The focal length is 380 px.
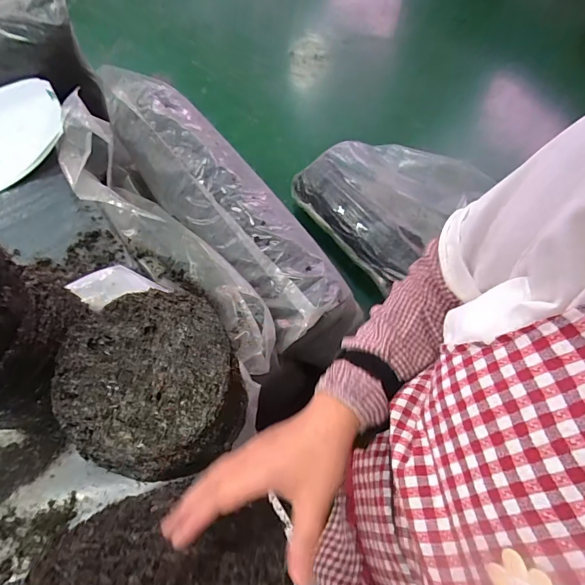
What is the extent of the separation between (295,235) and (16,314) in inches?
18.52

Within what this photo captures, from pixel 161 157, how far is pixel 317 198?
31.22 inches

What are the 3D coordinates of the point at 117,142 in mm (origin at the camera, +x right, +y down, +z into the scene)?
(-424, -361, 922)

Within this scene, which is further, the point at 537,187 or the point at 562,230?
the point at 537,187

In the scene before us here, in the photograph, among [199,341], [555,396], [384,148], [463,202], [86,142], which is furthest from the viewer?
[384,148]

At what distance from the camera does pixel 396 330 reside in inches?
14.83

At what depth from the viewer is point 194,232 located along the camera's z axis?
2.563ft

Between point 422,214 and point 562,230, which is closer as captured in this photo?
point 562,230

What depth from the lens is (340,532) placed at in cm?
57.6

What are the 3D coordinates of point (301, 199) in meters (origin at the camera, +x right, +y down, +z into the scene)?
(0.034, -0.368, 1.549)

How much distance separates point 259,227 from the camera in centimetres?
72.7

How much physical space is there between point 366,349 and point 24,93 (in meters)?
1.08

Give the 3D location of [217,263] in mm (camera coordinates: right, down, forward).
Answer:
(-138, -52, 704)

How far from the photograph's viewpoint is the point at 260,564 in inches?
11.91

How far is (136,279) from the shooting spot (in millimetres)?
647

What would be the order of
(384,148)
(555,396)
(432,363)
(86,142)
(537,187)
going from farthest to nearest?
(384,148) → (86,142) → (432,363) → (537,187) → (555,396)

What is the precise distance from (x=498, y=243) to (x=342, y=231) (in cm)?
119.1

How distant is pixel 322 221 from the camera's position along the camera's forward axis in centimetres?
151.4

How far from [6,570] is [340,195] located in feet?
4.51

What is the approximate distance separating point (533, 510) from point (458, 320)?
131 millimetres

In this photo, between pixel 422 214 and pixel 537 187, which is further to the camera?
pixel 422 214

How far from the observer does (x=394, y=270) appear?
141.5 centimetres

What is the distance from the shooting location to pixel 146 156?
0.85m
